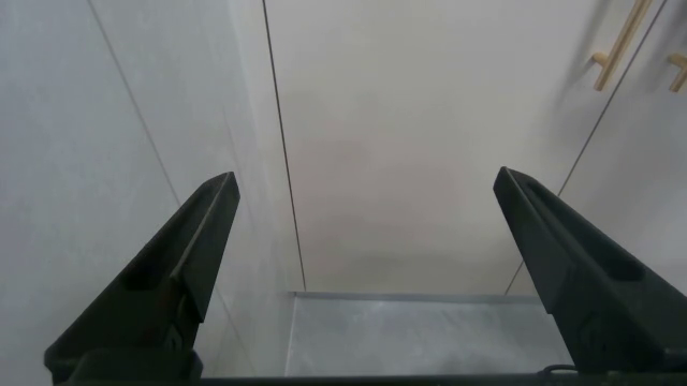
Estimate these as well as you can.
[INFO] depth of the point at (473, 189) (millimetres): 495
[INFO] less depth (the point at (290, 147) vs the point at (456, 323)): point at (290, 147)
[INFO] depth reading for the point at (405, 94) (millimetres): 384
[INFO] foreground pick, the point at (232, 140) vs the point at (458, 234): point at (232, 140)
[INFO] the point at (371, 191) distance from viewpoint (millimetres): 490
